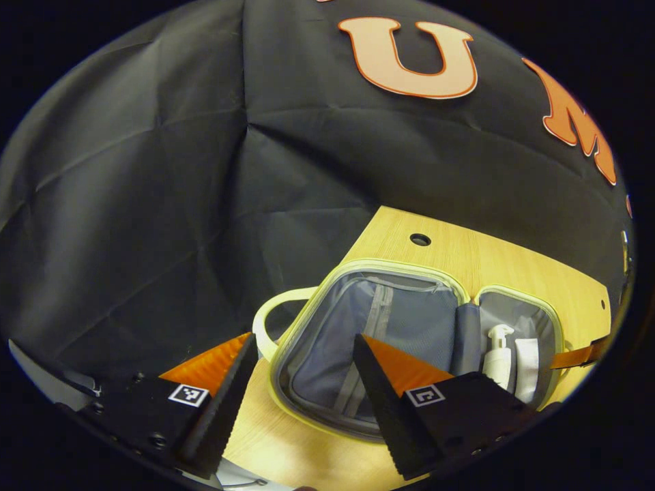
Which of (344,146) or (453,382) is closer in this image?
(453,382)

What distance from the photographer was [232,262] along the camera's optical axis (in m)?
0.684

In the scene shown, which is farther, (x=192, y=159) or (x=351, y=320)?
(x=192, y=159)

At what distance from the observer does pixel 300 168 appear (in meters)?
0.626

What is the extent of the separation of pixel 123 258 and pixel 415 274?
64.8cm

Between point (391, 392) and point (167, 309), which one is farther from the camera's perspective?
point (167, 309)

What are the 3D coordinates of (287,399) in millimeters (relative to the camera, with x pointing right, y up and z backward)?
(-35, -178, -163)

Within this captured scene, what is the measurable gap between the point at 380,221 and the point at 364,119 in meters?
0.323

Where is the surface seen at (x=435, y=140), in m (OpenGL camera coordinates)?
(0.268, 0.285, -0.417)

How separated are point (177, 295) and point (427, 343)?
0.655 metres

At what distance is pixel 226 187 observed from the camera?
0.580 metres

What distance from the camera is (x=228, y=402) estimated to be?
0.064 meters

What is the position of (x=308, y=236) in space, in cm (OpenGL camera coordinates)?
(-6.2, 3.5, -71.8)

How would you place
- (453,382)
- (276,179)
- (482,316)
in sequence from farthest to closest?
(276,179) → (482,316) → (453,382)

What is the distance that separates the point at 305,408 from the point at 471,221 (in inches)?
24.96

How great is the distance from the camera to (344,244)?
72.6 cm

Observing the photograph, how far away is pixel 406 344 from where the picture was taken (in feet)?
0.818

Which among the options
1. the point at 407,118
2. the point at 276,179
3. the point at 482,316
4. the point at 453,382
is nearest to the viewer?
the point at 453,382

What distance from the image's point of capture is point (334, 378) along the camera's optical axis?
0.210 meters

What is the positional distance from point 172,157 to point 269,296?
2.096 ft

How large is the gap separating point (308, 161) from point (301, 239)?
0.944 ft

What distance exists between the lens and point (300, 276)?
0.760 m

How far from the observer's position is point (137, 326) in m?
0.408
